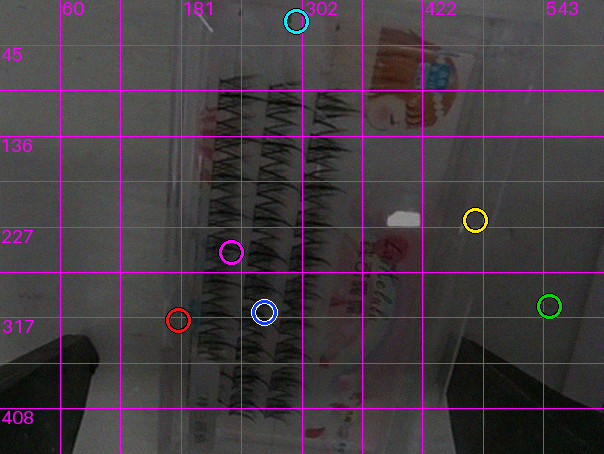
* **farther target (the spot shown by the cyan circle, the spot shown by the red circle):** The spot shown by the red circle
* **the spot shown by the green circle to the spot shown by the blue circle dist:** 6.5 cm
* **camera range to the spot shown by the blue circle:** 14.4 cm
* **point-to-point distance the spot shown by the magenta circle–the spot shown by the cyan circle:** 4.9 cm
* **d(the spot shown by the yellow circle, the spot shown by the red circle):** 7.0 cm
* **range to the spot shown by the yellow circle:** 13.6 cm
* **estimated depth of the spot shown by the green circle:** 14.4 cm
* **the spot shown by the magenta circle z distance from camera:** 13.8 cm
